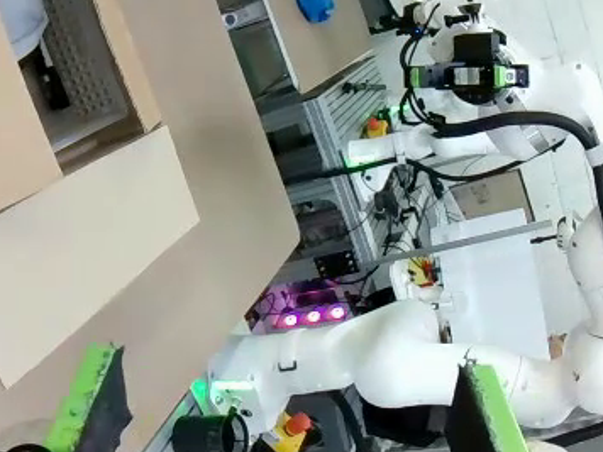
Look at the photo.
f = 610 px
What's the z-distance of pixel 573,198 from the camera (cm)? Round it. 331
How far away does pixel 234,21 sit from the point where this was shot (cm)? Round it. 179
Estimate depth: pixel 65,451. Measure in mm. 101
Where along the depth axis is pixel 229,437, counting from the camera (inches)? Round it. 37
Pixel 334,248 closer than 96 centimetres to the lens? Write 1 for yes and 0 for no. 0
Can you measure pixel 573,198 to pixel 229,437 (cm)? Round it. 294
